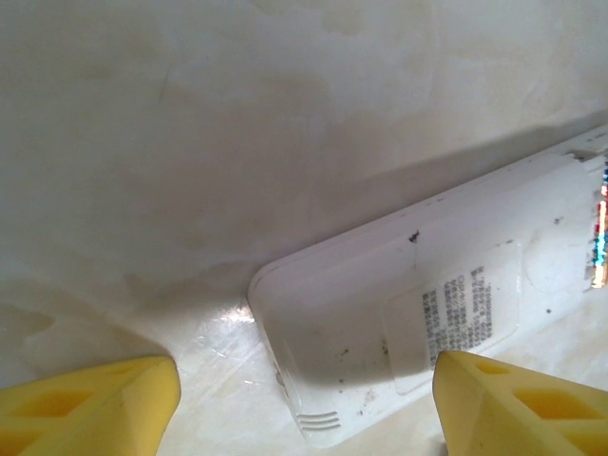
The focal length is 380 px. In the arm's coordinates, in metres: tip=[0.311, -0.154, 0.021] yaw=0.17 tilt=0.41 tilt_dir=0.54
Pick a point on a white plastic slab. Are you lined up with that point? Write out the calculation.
White plastic slab: pixel (476, 266)
Where the gripper would land: (300, 367)
Gap right in the image ≈ 0.042 m
Gap up in the image ≈ 0.025 m
Image right, in the arm's axes = (cos(yaw), sin(yaw)) = (cos(0.17), sin(0.17)) = (0.986, 0.169)
Image up, in the arm's axes = (-sin(yaw), cos(yaw)) = (-0.169, 0.986)
Move = gap right * image right + gap up * image up = 0.042 * (0.986, 0.169) + 0.025 * (-0.169, 0.986) = (0.037, 0.032) m
New position = tip + move = (0.311, -0.154) + (0.037, 0.032) = (0.348, -0.122) m
Distance to move = sqrt(0.037^2 + 0.032^2) = 0.049 m
Lined up (within 0.02 m)? 0.049 >= 0.02, so no
